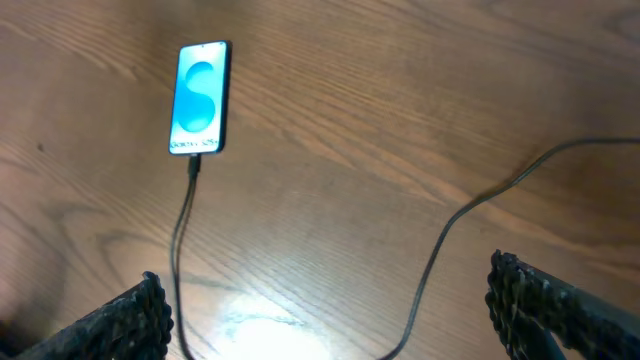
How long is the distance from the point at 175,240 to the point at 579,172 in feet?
1.506

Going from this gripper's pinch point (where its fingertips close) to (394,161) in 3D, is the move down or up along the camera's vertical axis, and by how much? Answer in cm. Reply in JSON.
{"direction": "up", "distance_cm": 5.4}

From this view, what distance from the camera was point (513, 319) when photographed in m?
0.074

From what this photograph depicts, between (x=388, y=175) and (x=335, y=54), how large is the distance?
0.169m

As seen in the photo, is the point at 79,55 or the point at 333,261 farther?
the point at 79,55

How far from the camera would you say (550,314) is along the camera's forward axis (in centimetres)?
6.8

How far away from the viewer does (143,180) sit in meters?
0.429

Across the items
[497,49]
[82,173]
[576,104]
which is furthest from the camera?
[82,173]

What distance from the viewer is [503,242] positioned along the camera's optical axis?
0.330 m

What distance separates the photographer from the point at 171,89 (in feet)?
1.472

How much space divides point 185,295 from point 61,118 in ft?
1.093

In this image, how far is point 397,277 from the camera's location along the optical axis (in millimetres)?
344

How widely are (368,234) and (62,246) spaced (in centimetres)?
40.9

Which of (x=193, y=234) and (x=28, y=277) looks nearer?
(x=193, y=234)

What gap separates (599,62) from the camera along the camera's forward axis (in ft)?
1.134

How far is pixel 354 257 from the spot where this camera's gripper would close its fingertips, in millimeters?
270

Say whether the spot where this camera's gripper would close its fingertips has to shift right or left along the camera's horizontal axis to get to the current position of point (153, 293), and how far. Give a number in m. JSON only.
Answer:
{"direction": "left", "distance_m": 0.046}

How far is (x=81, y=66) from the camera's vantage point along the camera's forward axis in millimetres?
491

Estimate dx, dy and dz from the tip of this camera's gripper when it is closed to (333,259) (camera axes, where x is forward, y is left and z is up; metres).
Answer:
(0.266, -0.018, -0.055)

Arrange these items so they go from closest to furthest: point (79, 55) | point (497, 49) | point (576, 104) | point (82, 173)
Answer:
1. point (576, 104)
2. point (497, 49)
3. point (82, 173)
4. point (79, 55)

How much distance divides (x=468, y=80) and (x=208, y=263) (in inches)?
14.65

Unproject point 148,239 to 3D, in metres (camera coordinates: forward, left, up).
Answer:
(0.411, 0.214, -0.078)

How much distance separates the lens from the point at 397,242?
13.80 inches

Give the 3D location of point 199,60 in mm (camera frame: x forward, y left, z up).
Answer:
(438, 159, 160)

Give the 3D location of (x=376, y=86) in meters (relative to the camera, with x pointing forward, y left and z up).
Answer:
(0.390, -0.072, 0.111)

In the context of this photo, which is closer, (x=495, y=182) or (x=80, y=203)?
(x=495, y=182)

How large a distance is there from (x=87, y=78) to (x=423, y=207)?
51.3 centimetres
